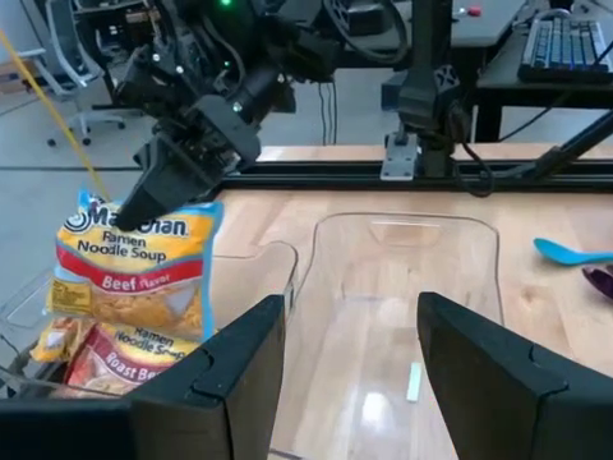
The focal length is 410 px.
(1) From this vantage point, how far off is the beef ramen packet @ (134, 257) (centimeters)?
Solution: 33.5 centimeters
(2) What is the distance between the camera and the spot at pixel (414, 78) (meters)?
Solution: 0.569 meters
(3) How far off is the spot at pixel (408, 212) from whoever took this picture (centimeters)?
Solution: 61.0 centimeters
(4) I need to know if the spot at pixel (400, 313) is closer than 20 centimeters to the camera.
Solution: No
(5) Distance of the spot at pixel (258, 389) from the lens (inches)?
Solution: 3.0 inches
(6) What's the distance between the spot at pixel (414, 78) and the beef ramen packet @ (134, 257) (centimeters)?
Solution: 43.7 centimeters
